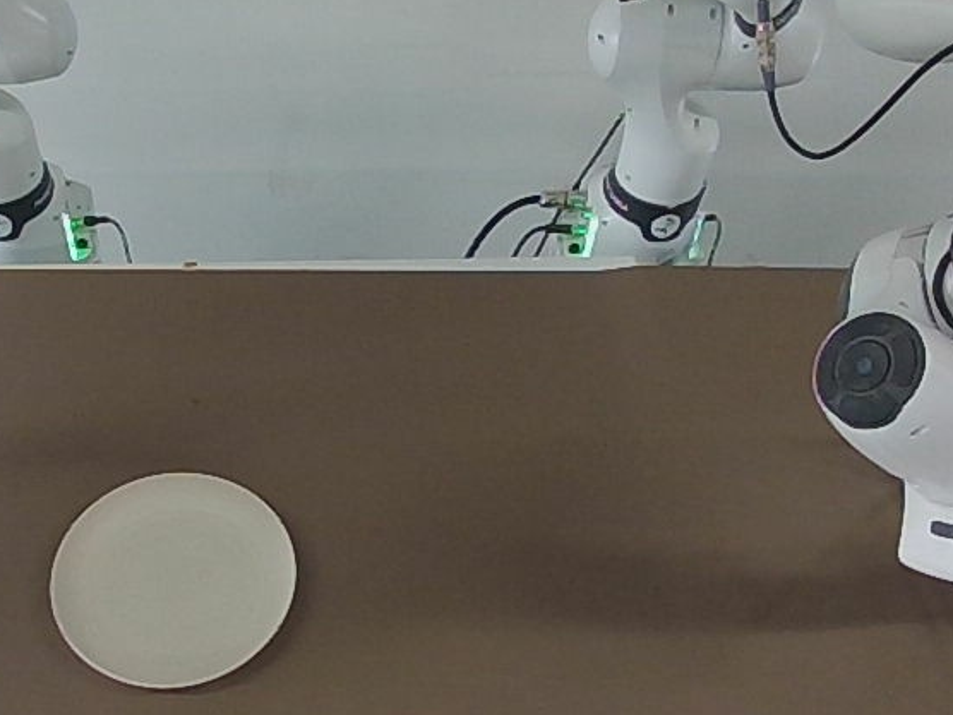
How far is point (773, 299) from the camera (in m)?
1.228
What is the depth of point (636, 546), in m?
1.038
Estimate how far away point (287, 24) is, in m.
1.671
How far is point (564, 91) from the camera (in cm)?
178.2
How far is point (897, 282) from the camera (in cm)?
66.1
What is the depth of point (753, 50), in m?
1.132
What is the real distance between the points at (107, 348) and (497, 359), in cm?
43.5
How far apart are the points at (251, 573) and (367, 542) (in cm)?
12.0
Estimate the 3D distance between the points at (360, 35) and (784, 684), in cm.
121.7
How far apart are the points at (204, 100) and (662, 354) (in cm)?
96.7
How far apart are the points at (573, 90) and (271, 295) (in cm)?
85.4
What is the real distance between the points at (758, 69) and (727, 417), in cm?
38.4
